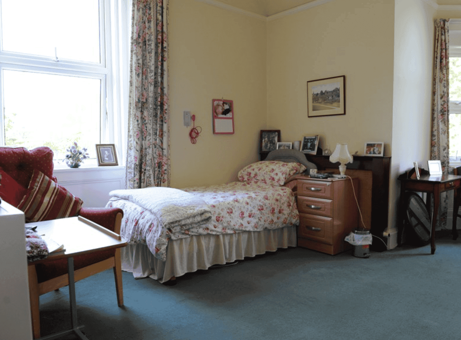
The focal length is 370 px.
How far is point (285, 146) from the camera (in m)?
4.598
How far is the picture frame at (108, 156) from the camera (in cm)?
368.0
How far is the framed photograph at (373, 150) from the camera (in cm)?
376.4
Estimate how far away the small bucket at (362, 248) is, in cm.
349.4
